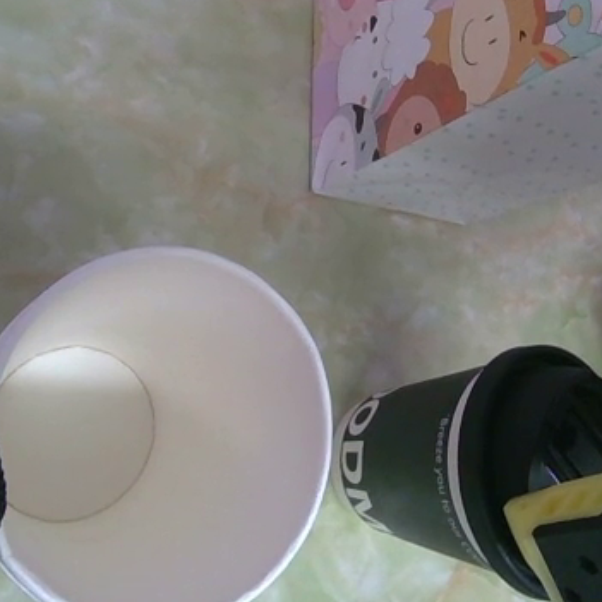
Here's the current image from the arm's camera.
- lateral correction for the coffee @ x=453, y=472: Right.
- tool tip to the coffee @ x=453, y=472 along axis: 0.10 m.
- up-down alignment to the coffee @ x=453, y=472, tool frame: Down 0.12 m.
